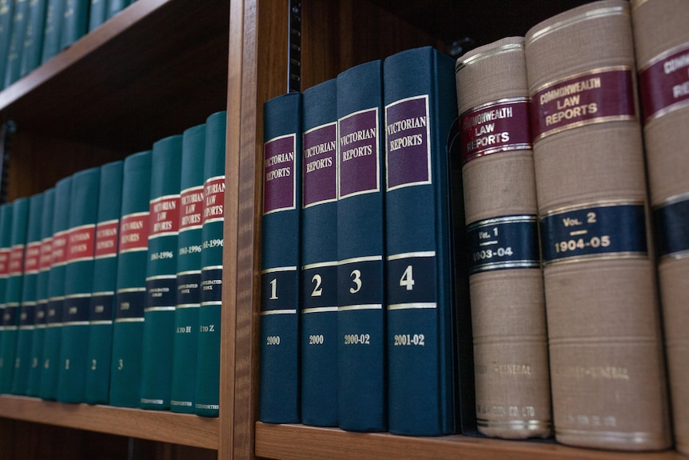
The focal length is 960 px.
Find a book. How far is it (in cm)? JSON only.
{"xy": [503, 242], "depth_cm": 60.7}
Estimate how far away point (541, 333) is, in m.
0.593
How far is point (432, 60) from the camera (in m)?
0.645
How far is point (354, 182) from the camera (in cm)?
66.1
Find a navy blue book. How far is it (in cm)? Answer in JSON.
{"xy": [418, 242], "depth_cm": 62.2}
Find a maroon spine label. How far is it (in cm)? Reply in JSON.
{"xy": [583, 101], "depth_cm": 57.6}
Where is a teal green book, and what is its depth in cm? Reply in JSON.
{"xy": [211, 267], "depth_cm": 75.3}
